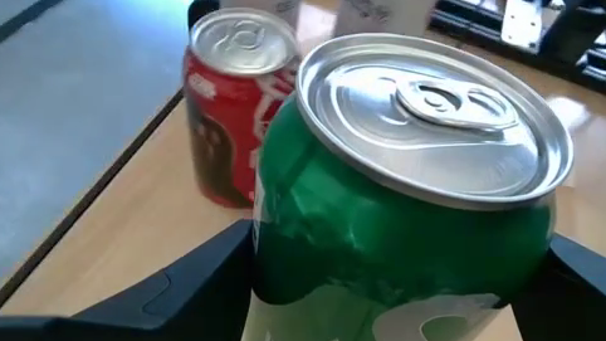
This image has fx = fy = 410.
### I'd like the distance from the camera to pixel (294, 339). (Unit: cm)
8.9

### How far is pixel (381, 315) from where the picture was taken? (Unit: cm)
7.3

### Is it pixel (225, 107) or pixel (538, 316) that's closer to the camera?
pixel (538, 316)

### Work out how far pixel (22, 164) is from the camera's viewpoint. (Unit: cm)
130.5

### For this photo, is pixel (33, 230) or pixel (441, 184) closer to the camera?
pixel (441, 184)

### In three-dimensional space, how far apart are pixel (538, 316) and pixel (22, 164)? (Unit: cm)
153.2

